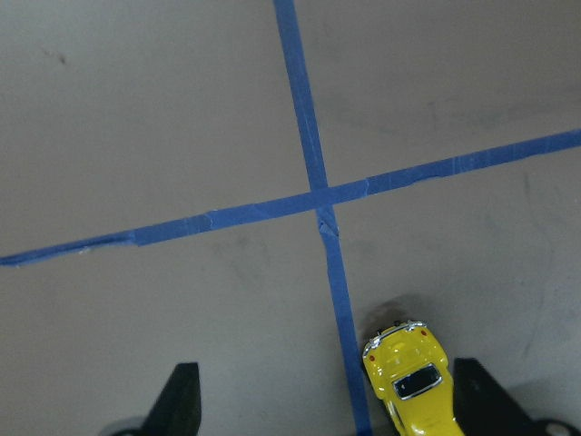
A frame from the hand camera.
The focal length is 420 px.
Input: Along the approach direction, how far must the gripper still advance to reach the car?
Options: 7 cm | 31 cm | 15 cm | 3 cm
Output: 7 cm
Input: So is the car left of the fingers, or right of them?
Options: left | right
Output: right
